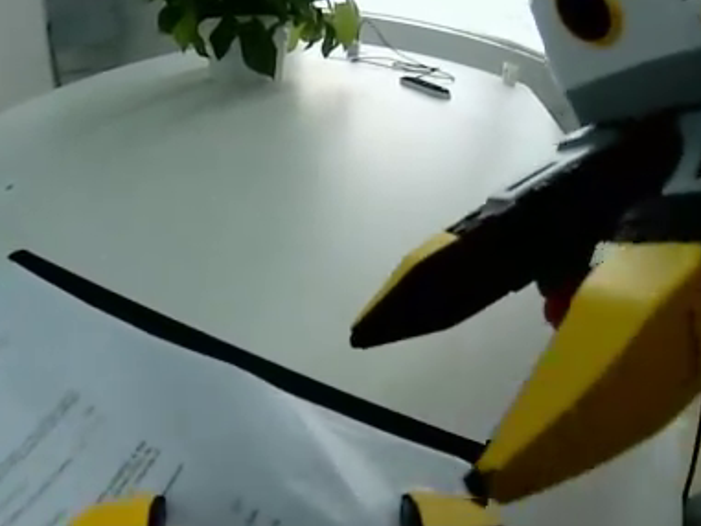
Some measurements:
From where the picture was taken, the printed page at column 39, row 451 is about 0.099 m away.
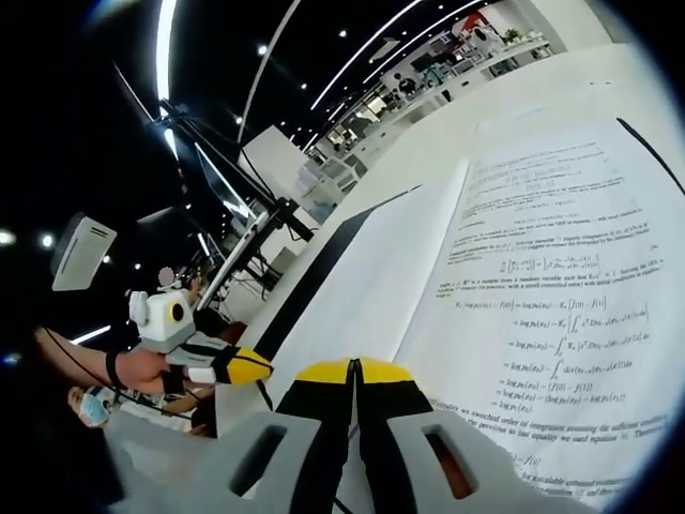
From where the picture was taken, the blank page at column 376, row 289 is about 0.189 m away.
